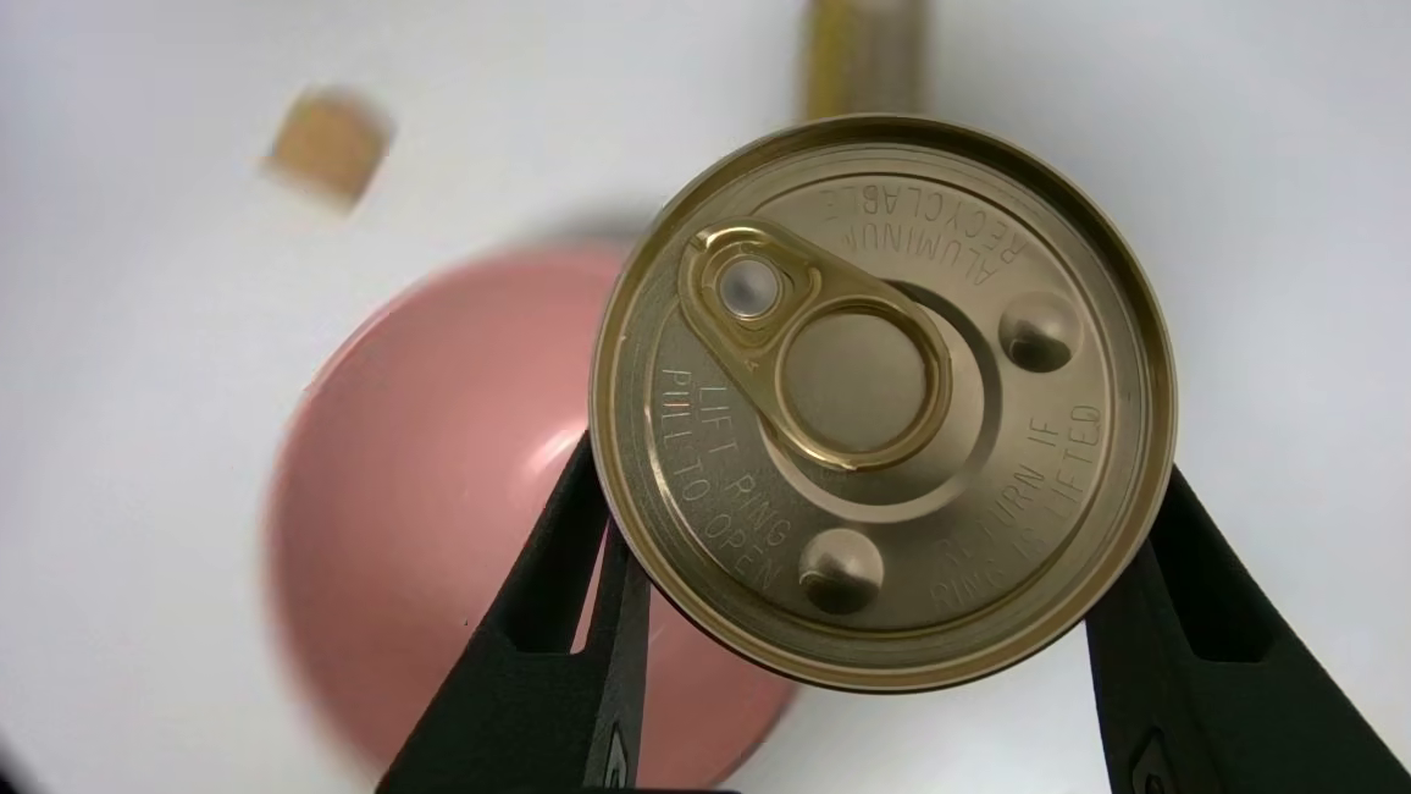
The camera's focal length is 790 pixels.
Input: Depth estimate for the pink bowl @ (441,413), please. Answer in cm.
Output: 23.9 cm
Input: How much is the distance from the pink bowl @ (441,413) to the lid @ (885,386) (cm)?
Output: 18.5 cm
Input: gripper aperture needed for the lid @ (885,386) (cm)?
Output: 6.9 cm
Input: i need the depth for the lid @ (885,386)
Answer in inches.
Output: 3.7 in
